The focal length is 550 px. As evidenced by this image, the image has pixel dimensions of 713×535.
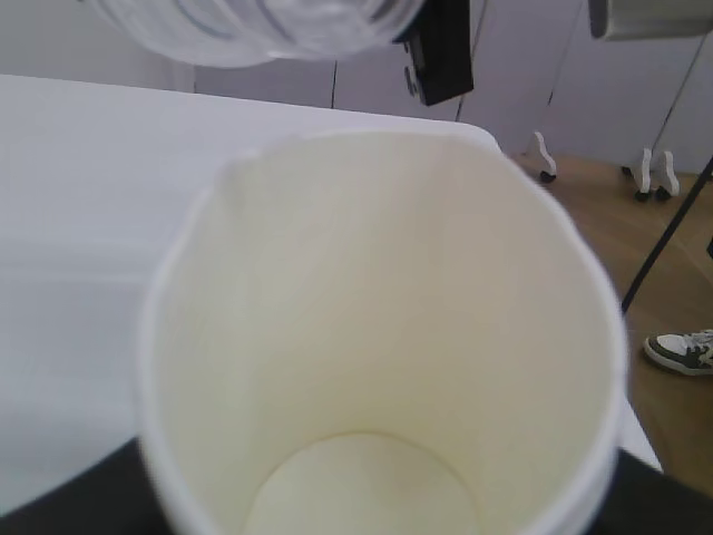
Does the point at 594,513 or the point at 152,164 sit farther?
the point at 152,164

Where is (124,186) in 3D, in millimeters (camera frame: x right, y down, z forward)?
(-153, -41, 364)

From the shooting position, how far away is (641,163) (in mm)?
2010

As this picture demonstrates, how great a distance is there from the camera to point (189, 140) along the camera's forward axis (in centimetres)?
42.6

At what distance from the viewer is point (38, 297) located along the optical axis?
273 millimetres

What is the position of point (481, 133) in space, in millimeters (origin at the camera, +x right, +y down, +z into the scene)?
(112, -104, 492)

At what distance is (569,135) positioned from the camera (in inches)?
76.22

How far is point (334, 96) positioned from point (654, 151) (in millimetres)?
1248

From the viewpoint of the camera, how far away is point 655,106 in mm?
1911

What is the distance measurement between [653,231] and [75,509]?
2.06 m

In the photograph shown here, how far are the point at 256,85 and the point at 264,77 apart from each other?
0.105ft

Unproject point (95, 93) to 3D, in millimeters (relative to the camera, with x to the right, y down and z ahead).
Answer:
(-226, -135, 477)

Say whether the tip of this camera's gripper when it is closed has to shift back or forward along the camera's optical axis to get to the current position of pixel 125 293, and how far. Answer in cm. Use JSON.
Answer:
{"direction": "forward", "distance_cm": 16.1}

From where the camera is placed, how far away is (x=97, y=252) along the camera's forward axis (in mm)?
306

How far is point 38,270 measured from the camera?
0.947 ft

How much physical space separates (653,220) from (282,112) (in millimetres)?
1784

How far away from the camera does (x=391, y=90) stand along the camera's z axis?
1.60m

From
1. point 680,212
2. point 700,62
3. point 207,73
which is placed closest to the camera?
point 680,212

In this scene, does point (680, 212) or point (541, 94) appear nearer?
point (680, 212)

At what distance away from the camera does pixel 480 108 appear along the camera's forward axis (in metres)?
1.80

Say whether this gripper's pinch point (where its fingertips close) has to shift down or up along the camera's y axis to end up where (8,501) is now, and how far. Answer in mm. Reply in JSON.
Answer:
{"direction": "down", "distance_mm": 55}

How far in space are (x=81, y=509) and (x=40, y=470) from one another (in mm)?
167

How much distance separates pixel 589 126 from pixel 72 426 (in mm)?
2003

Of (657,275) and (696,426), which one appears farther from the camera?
(657,275)

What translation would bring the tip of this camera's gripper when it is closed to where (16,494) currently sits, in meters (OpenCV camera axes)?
(-0.121, 0.054, 0.072)

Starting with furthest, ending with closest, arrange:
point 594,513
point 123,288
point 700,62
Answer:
point 700,62 → point 123,288 → point 594,513

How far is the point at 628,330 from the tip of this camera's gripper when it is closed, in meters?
1.51
